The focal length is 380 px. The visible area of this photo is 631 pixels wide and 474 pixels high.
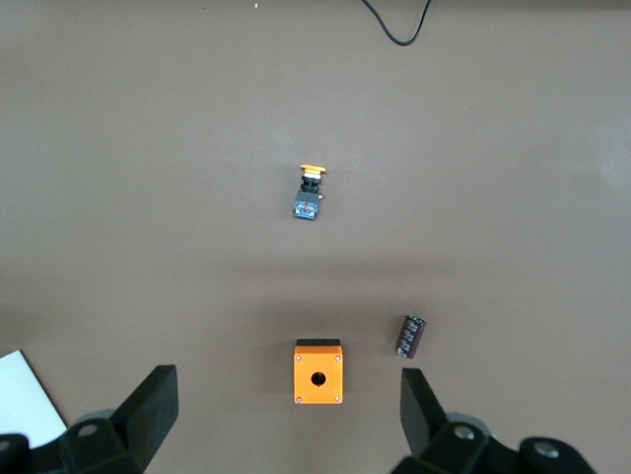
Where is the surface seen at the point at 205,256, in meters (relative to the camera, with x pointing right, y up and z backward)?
(-0.180, -0.028, -0.611)

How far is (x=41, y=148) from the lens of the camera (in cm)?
59.3

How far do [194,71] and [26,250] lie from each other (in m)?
0.40

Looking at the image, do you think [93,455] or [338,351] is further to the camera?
[338,351]

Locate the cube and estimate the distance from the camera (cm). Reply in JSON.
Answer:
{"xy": [318, 373], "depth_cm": 57.5}

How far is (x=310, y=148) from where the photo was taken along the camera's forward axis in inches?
23.38

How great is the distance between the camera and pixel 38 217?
60.4cm

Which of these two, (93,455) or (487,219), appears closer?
(93,455)

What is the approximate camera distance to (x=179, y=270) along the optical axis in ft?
2.01

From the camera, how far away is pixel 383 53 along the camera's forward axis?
1.897 ft

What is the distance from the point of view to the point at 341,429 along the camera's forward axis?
0.64 meters

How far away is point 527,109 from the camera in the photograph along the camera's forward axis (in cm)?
58.7

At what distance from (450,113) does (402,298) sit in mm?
301

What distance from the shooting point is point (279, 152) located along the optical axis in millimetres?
595

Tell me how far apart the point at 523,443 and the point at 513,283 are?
1.909 feet

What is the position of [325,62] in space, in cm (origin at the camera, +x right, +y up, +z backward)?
(1.2, 26.8, -58.0)

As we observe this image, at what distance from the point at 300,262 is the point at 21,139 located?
0.48 metres

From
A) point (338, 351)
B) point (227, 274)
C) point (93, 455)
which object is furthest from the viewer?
point (227, 274)
